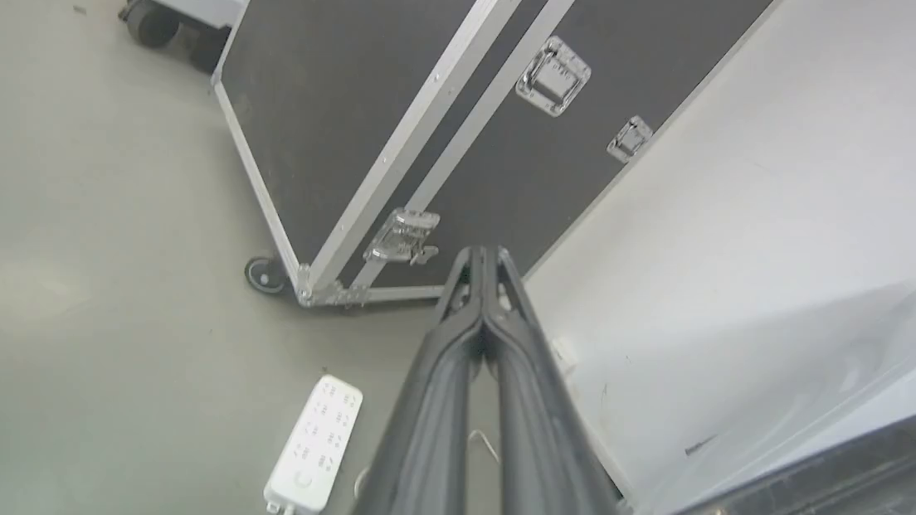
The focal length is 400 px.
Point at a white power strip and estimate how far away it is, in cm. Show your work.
Location: (312, 445)
Opposite edges: (285, 514), (349, 385)
Size in pixels = sqrt((349 - 285)**2 + (514 - 385)**2) = 144 px
Real size ~ 25.6 cm
Depth = focal length * real size / size in pixels = 400 * 25.6 / 144 = 71.1 cm
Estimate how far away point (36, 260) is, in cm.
64.1
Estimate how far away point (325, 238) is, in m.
0.781
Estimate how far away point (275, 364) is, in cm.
80.8
